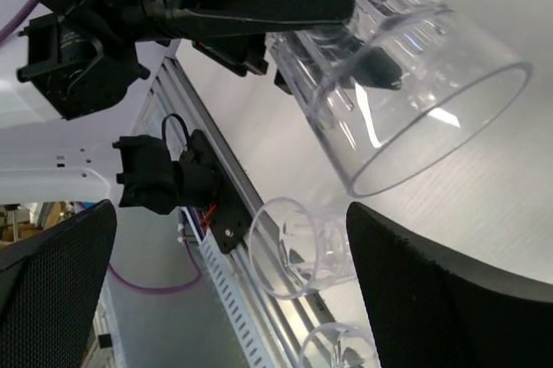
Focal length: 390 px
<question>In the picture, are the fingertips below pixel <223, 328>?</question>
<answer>No.</answer>
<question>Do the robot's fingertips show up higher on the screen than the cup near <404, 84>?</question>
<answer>No.</answer>
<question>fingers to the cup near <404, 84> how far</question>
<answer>7.9 centimeters.</answer>
